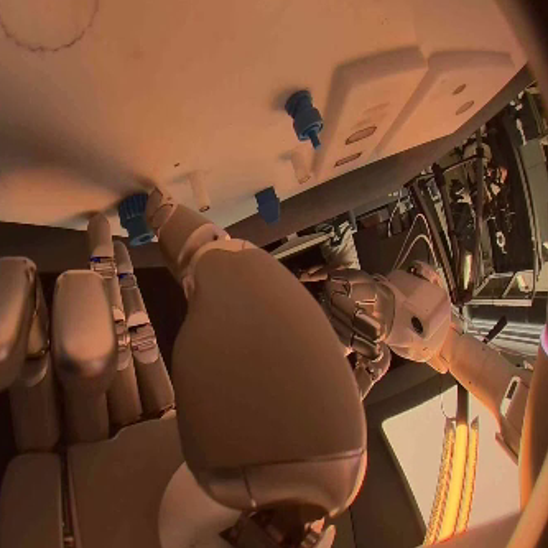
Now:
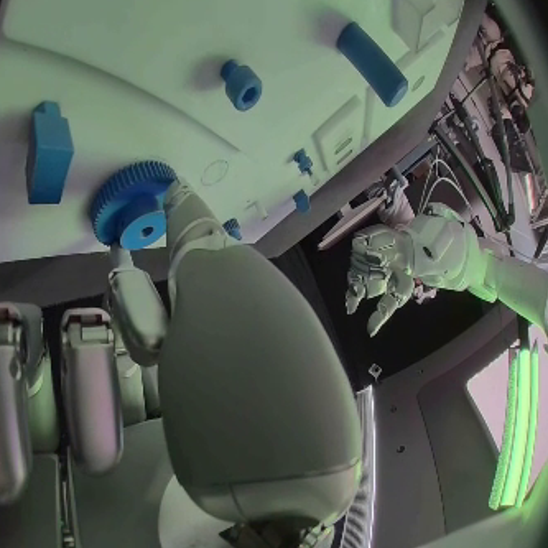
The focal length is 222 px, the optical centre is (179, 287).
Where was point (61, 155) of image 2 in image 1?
moved
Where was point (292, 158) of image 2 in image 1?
[283, 102]
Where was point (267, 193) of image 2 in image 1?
[217, 163]
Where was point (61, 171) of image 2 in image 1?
moved
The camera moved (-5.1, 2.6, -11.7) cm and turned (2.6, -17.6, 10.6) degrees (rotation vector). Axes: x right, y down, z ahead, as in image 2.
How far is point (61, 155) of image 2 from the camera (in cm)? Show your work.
Same point in image 1: it moved, so can't triangulate
Estimated depth ≈ 6.0 cm
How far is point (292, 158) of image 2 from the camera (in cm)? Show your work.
Same point in image 1: (283, 102)
Lens distortion: too large to triangulate
Estimated depth ≈ 18.5 cm
